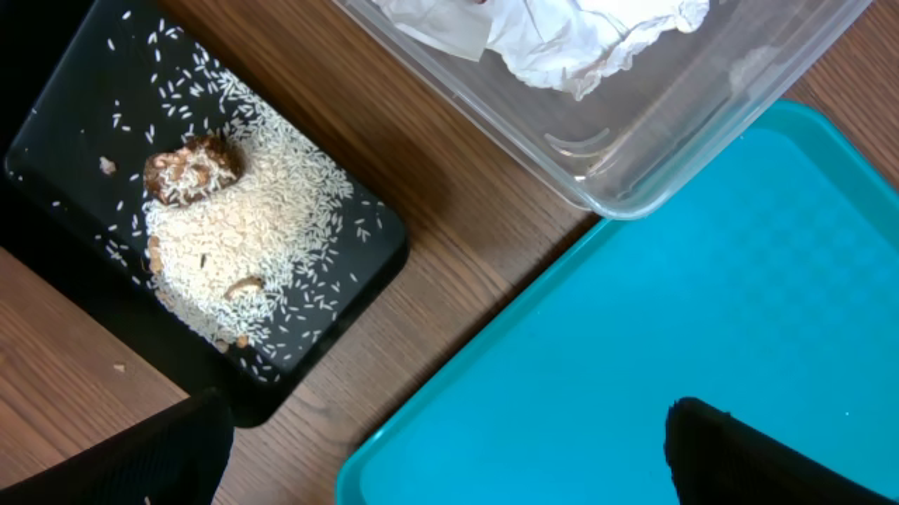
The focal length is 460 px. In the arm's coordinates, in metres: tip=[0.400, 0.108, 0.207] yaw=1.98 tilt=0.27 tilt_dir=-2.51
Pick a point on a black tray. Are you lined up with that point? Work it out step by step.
Black tray: pixel (61, 197)
Going straight down, the gripper lands at: (468, 242)
Error right in the image ≈ -0.290 m
Error up in the image ≈ 0.028 m
Image right, in the arm's axes = (cos(yaw), sin(yaw)) = (cos(1.98), sin(1.98)) = (-0.398, 0.917)
Image up, in the arm's axes = (-sin(yaw), cos(yaw)) = (-0.917, -0.398)
Move = error right · image right + error up · image up = -0.290 · (-0.398, 0.917) + 0.028 · (-0.917, -0.398) = (0.090, -0.277) m
Target = tip + move = (0.400, 0.108) + (0.090, -0.277) = (0.490, -0.169) m
Distance to move = √(0.090² + (-0.277)²) = 0.291 m
Lined up (within 0.02 m)? 0.291 ≥ 0.02, so no
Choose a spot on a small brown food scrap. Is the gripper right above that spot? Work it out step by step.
Small brown food scrap: pixel (188, 173)
Going straight down, the gripper lands at: (468, 242)
Error right in the image ≈ -0.175 m
Error up in the image ≈ 0.046 m
Image right, in the arm's axes = (cos(yaw), sin(yaw)) = (cos(1.98), sin(1.98)) = (-0.398, 0.917)
Image up, in the arm's axes = (-sin(yaw), cos(yaw)) = (-0.917, -0.398)
Move = error right · image right + error up · image up = -0.175 · (-0.398, 0.917) + 0.046 · (-0.917, -0.398) = (0.027, -0.179) m
Target = tip + move = (0.400, 0.108) + (0.027, -0.179) = (0.427, -0.071) m
Distance to move = √(0.027² + (-0.179)²) = 0.181 m
Lined up (within 0.02 m)? 0.181 ≥ 0.02, so no
